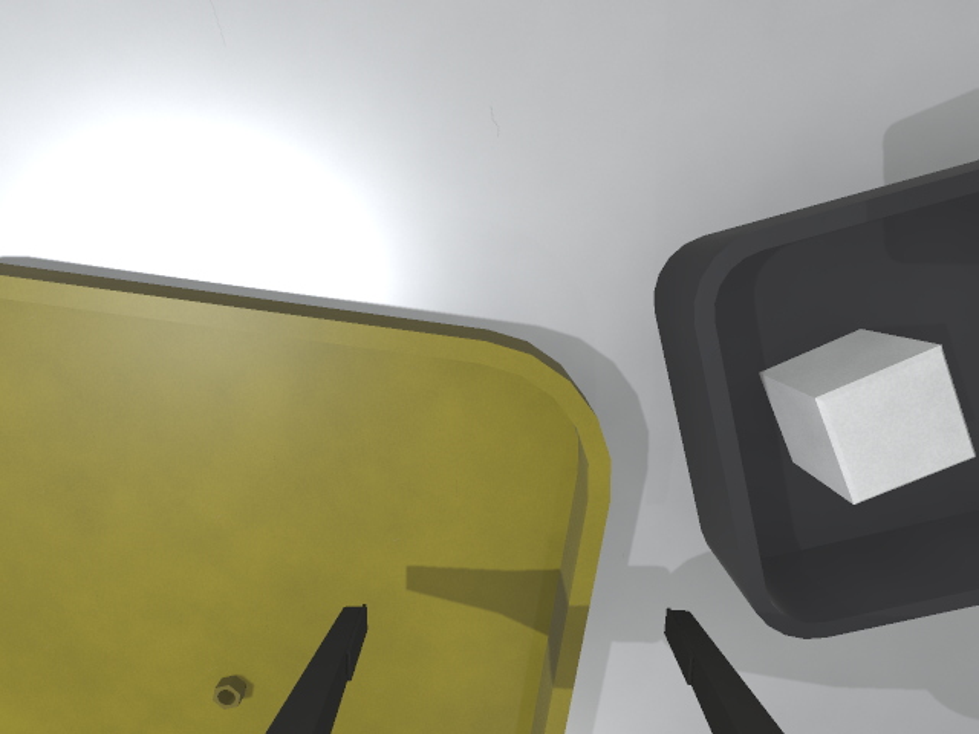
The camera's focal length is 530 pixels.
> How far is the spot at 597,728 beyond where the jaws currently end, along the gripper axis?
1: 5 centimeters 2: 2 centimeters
2
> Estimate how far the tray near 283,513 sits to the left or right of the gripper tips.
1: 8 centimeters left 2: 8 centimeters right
1
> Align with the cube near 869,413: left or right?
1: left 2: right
2
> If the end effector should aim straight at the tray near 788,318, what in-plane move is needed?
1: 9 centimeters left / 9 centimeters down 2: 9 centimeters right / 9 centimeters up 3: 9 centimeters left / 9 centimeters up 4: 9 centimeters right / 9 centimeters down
2
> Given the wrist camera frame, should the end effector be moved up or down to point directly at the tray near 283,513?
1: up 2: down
1
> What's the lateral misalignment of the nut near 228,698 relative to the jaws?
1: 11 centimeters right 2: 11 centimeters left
2
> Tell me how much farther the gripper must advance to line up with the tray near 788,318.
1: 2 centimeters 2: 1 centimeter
1
